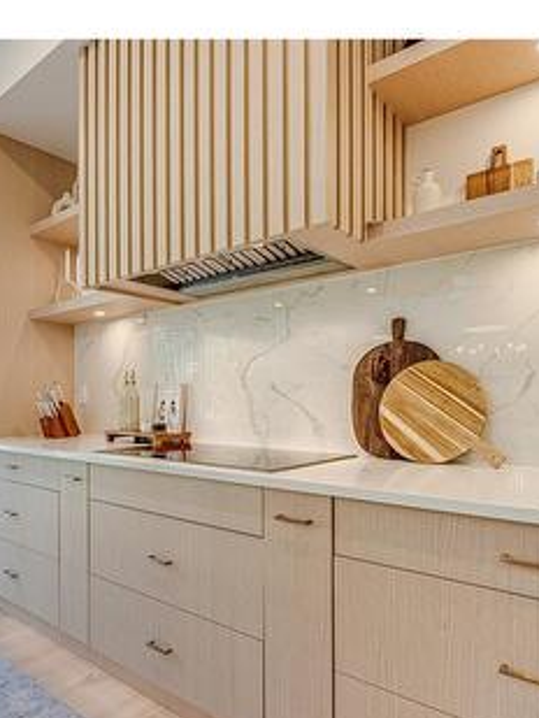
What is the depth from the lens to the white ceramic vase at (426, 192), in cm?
151.2
